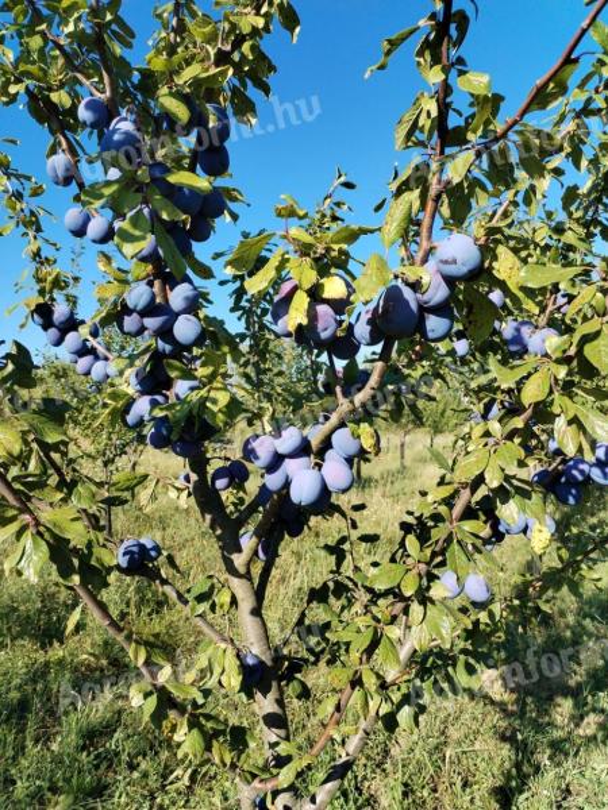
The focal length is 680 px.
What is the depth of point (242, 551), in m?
0.84
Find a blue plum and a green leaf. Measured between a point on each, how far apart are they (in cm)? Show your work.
Blue plum: pixel (397, 311), depth ≈ 59.2 cm
Green leaf: pixel (547, 274), depth ≈ 58.1 cm
Offset across the image ≈ 13.0 cm
Depth offset = 59.2 - 58.1 = 1.1 cm
Straight-line distance = sqrt(offset across the image^2 + depth offset^2) = sqrt(13.0^2 + 1.1^2) = 13.0 cm
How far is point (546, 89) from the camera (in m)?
0.55
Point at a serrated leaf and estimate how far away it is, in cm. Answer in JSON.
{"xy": [396, 219], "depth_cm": 57.9}
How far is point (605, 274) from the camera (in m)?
0.61
